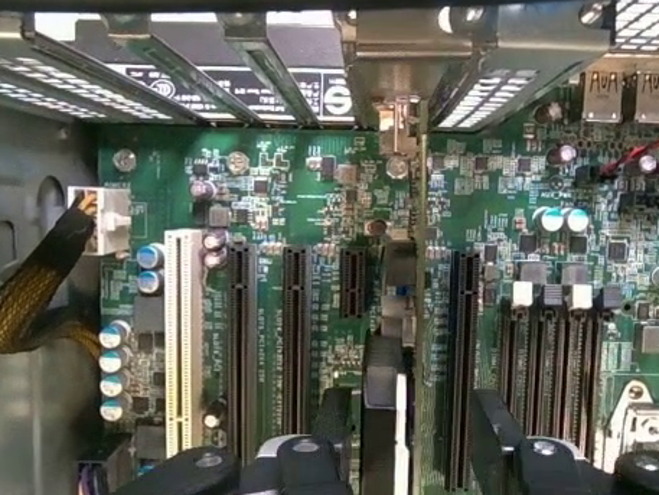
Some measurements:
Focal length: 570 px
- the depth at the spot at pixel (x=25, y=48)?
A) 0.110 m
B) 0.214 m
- A
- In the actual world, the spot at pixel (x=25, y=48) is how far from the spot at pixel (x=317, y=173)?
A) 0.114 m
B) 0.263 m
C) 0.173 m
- A
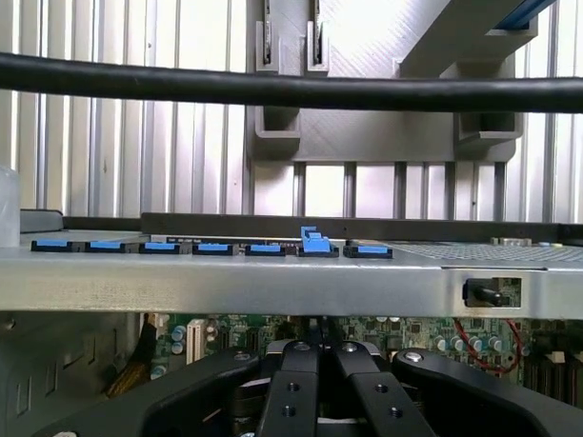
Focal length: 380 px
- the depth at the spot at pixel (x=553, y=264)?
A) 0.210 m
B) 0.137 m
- B
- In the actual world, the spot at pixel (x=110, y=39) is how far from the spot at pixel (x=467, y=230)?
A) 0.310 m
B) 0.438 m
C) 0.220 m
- A
